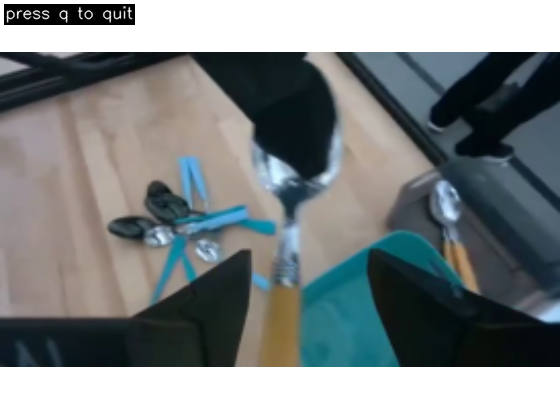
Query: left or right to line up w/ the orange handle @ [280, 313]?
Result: The answer is left.
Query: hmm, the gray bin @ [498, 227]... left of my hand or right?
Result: My answer: right.
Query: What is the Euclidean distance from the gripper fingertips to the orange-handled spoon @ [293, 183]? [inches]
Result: About 1.5 inches straight-line.
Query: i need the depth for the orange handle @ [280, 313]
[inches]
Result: The orange handle @ [280, 313] sits about 4.3 inches away.
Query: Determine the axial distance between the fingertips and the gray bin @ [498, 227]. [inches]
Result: 11.6 inches.
